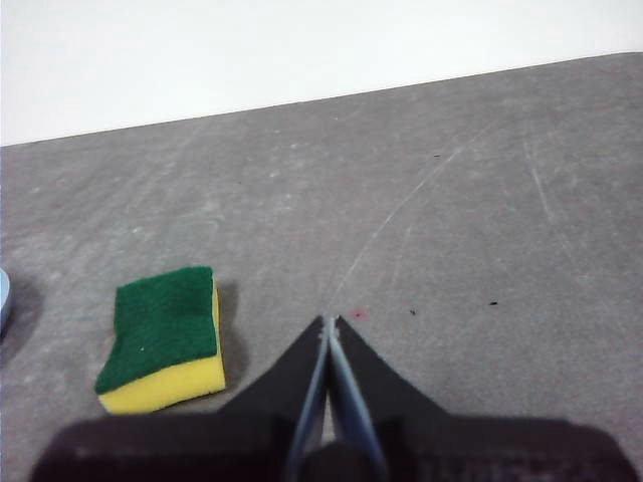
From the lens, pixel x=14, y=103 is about 29.9 inches away.
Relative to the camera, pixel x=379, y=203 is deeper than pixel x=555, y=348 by 6.8 inches.
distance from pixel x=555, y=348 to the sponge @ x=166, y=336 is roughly 9.0 inches
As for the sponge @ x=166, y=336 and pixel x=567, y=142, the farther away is pixel x=567, y=142.
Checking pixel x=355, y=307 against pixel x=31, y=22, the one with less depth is pixel x=355, y=307.
